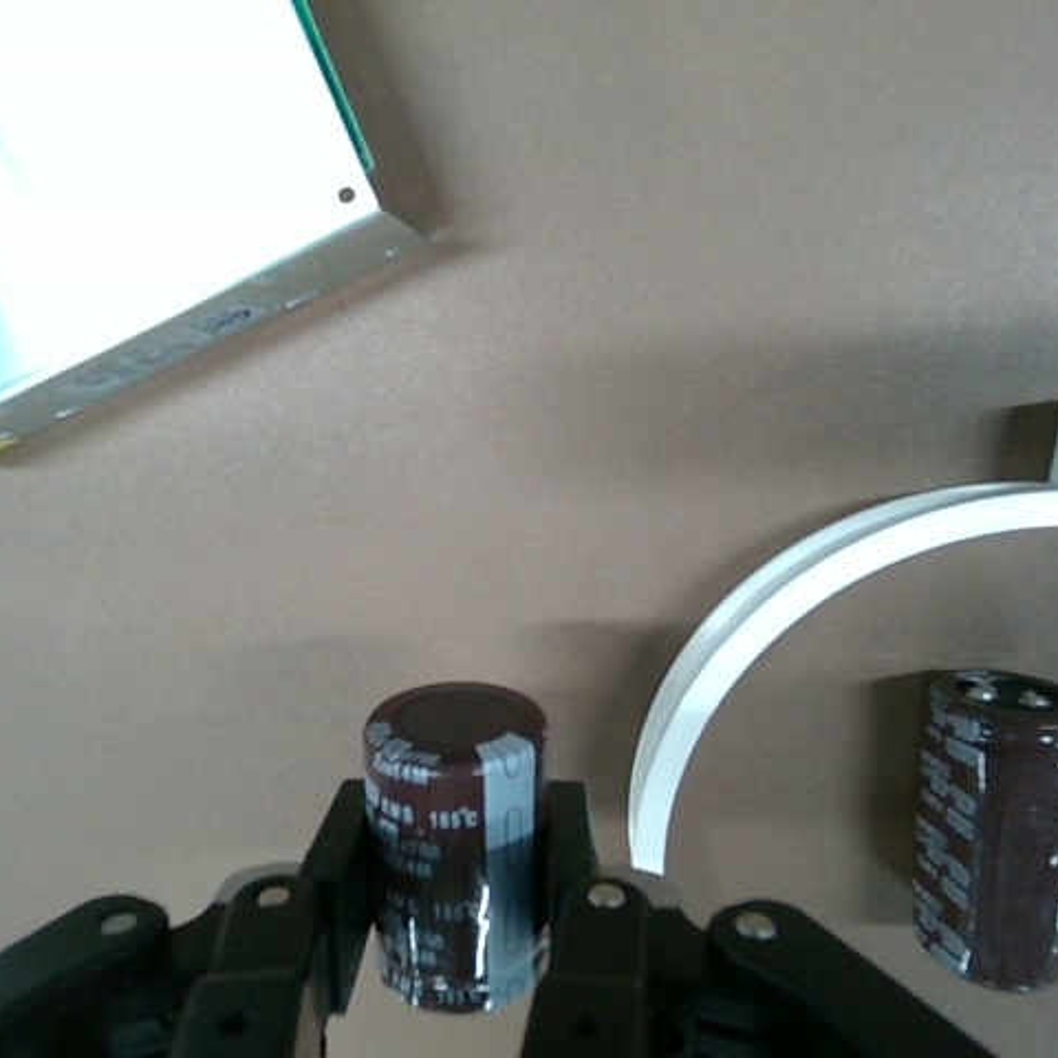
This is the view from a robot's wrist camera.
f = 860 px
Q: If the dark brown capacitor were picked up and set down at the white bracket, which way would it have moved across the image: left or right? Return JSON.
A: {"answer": "right"}
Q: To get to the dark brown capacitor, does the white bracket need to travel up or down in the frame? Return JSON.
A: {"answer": "down"}
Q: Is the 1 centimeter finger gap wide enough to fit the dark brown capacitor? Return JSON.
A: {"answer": false}
